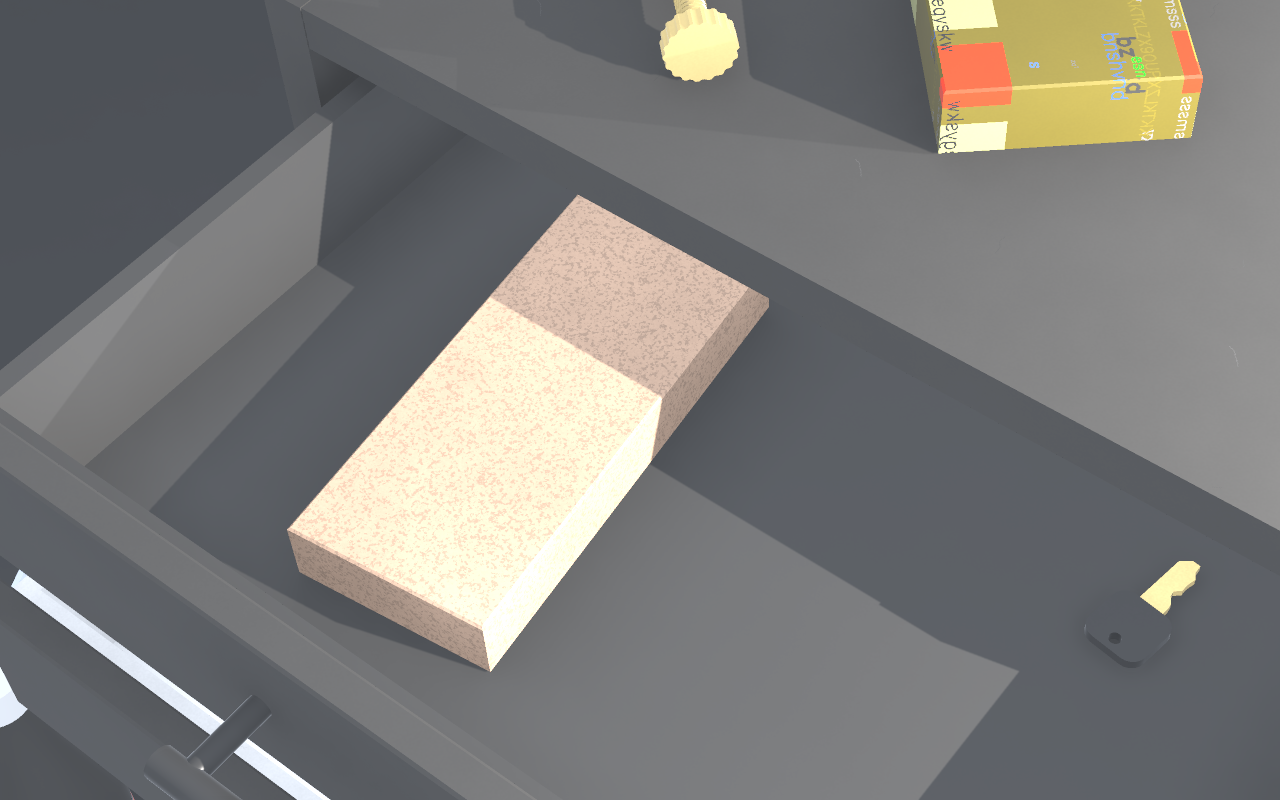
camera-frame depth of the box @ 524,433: 674 mm
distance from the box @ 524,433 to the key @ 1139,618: 194 mm
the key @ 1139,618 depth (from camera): 646 mm
